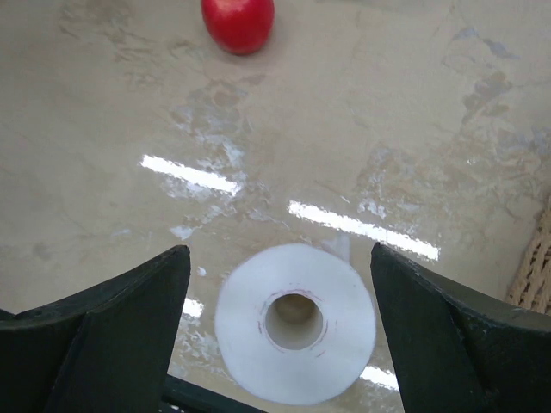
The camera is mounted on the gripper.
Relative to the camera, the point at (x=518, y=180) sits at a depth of 349 millimetres.
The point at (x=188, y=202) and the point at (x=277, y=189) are 98 millimetres apart.
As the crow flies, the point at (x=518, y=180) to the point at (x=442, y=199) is 82 millimetres.
